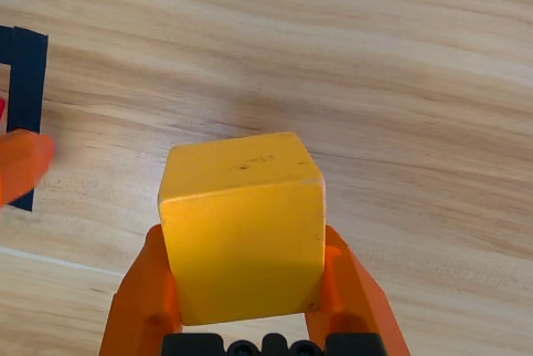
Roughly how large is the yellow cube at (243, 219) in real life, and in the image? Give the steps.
Real size ~ 5.4 cm
Opposite edges: (234, 139), (256, 317)
Size in the image = sqrt((256 - 234)**2 + (317 - 139)**2) = 179 px
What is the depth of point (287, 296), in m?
0.12
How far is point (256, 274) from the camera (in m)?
0.12
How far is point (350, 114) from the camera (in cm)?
23.6
